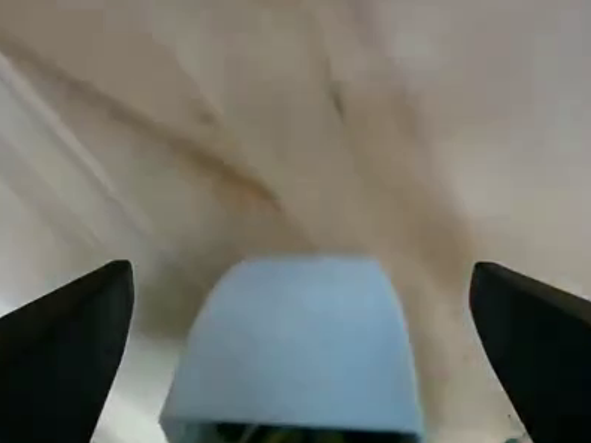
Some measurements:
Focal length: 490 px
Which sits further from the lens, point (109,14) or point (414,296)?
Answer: Point (414,296)
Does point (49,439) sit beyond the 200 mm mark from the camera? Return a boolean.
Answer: False
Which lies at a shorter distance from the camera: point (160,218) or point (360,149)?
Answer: Point (360,149)
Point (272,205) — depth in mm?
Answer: Approximately 164 mm
